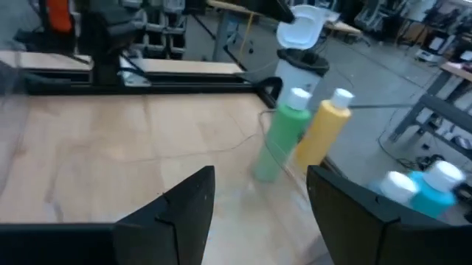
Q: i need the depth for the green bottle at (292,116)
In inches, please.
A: 13.1 inches.
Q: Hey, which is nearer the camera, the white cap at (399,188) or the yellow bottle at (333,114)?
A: The white cap.
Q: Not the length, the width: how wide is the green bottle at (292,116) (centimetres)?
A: 4.6 centimetres.
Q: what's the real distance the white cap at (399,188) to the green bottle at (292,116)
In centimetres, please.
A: 15.2 centimetres.
